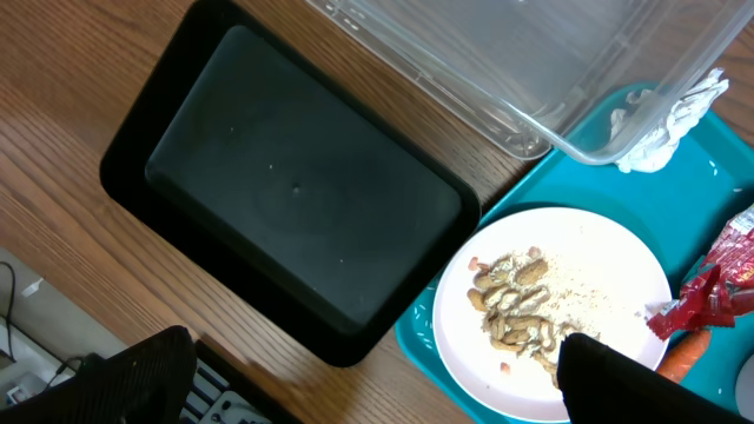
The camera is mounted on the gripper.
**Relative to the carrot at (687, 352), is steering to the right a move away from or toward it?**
Toward.

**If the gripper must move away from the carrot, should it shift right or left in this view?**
Left.

